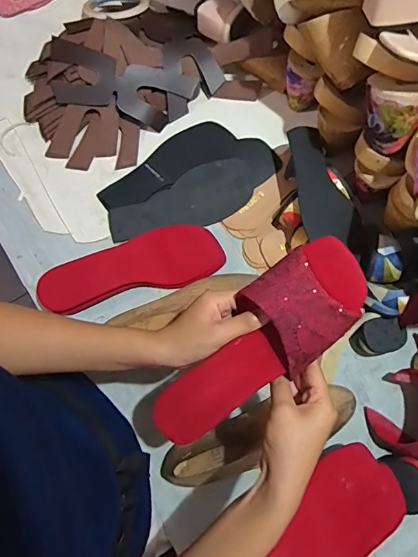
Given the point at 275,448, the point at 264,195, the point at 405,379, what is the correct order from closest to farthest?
the point at 275,448
the point at 405,379
the point at 264,195

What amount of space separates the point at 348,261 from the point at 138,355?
210mm

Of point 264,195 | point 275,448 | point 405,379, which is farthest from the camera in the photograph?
point 264,195

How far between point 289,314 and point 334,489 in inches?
9.73

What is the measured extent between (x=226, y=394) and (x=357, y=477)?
215 mm

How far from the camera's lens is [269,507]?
363mm

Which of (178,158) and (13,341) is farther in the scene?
(178,158)

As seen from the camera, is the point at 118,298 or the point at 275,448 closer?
the point at 275,448

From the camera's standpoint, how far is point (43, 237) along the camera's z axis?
1.975 ft

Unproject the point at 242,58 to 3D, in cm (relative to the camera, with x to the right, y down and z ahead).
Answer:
(4.9, -32.1, 63.4)

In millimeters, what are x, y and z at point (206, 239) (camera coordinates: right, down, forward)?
(-3, -52, 584)

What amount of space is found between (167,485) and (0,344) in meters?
0.281

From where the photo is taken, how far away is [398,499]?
1.627 ft

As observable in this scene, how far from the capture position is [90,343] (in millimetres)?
412

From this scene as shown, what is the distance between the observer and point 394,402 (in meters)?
0.584

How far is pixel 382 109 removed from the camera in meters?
0.462

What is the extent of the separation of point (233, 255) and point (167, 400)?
0.249 metres

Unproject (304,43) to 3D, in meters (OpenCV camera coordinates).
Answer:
(0.118, -0.289, 0.535)

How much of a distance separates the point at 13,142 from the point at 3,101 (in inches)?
2.46

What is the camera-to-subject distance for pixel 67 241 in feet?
1.975

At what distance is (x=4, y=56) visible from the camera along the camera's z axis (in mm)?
655

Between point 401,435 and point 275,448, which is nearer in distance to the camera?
point 275,448

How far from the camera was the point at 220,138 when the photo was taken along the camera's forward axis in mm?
639
